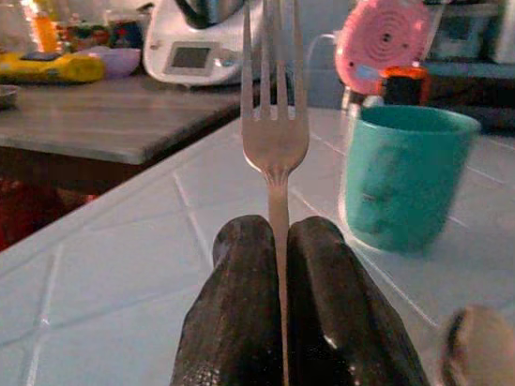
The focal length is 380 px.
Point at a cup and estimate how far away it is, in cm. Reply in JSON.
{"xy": [408, 150], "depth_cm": 22.4}
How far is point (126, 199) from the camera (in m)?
0.358
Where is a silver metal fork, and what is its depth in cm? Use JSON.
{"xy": [275, 144], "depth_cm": 12.5}
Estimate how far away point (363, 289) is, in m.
0.065
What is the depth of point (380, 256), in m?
0.266
